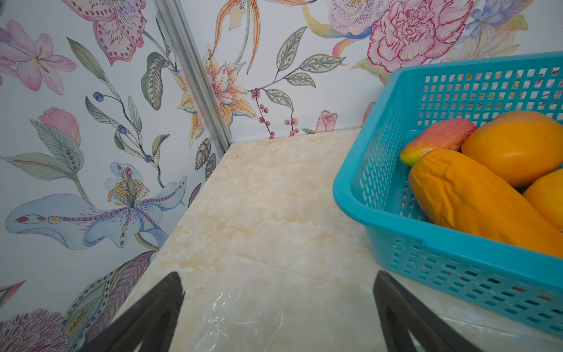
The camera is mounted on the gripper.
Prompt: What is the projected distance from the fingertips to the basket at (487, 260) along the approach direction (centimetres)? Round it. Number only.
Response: 1

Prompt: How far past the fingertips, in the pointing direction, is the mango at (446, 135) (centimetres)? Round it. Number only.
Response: 19

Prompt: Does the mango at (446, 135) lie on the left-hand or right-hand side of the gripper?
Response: right

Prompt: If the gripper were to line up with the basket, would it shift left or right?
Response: right

